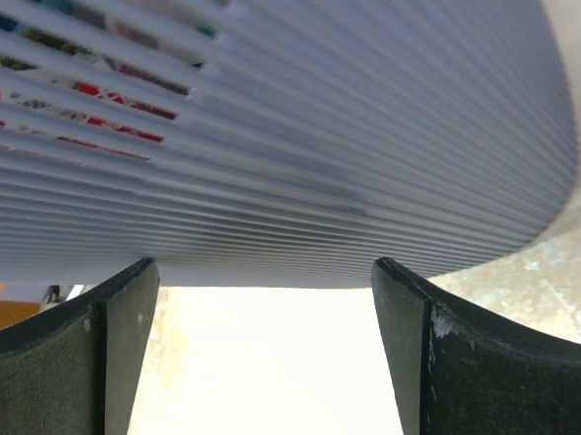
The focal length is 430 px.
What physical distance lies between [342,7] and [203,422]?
0.404 metres

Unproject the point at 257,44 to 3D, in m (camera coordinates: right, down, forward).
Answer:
(-0.006, -0.033, 0.083)

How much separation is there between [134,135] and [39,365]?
0.048 m

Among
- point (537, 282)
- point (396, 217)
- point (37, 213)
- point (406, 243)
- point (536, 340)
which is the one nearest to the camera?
point (536, 340)

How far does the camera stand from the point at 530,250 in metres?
0.215

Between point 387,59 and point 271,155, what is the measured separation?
1.37 inches

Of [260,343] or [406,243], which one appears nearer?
[406,243]

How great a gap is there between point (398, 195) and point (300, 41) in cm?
6.6

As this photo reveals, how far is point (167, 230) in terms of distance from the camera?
0.122 meters

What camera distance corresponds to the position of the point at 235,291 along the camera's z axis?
399 millimetres

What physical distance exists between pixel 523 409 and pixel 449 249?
12.5cm

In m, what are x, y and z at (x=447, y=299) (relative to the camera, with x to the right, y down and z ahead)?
(0.038, 0.020, 0.105)

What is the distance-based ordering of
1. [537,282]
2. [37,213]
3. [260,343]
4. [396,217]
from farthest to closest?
[260,343] → [537,282] → [396,217] → [37,213]

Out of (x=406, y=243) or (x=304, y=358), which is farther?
(x=304, y=358)

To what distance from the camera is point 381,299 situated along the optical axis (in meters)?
0.139

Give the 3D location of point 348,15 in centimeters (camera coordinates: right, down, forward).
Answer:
(1.2, -4.1, 8.7)

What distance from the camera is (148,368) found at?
0.504m

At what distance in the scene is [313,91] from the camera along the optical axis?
0.314 feet

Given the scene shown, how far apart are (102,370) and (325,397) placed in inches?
8.96

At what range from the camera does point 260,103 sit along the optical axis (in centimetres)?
9.3

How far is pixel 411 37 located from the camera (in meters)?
0.099

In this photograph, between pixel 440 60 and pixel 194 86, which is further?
pixel 440 60

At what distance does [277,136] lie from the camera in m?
0.102
